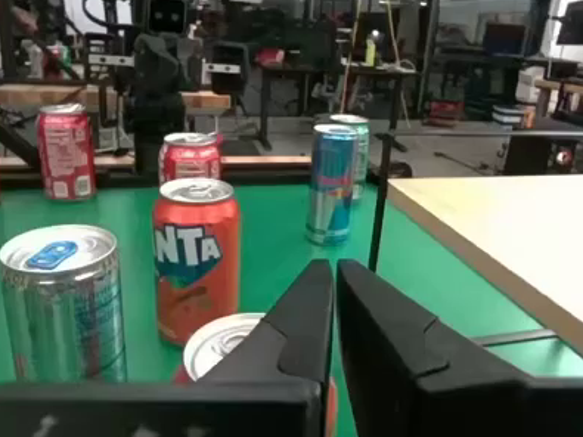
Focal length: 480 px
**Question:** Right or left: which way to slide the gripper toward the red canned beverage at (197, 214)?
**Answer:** left

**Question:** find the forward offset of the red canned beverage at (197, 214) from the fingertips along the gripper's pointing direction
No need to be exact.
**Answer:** 21 centimeters ahead.

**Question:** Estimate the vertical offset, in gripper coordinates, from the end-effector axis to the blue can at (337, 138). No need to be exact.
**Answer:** The TCP, moving up or down in the tool frame to center on the blue can at (337, 138), needs to go 7 centimeters down.

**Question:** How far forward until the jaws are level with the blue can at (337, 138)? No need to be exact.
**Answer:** Roughly 43 centimeters.

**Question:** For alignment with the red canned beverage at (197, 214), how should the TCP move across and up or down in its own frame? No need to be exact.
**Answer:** Move the gripper 8 centimeters to the left and 7 centimeters down.

